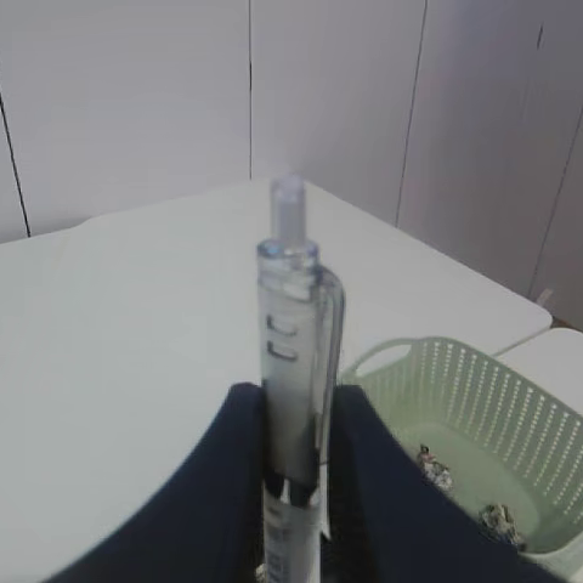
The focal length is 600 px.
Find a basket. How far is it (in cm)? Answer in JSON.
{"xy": [518, 450], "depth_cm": 52.3}
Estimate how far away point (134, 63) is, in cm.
90.4
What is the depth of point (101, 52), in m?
0.871
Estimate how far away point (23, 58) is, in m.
0.819
